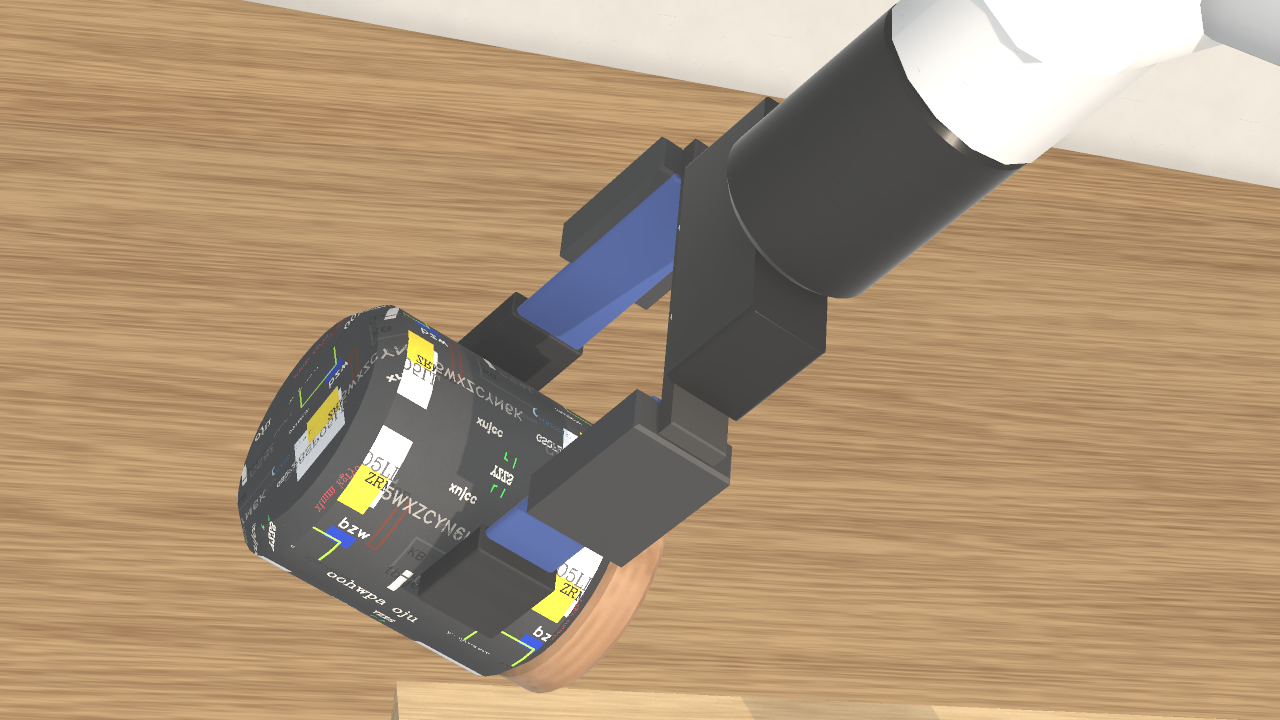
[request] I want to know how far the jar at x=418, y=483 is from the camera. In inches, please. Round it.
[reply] 32 in
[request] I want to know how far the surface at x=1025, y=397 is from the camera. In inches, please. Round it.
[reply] 134 in
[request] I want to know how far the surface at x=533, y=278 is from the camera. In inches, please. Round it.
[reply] 137 in
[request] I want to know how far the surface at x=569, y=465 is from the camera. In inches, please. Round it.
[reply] 30 in
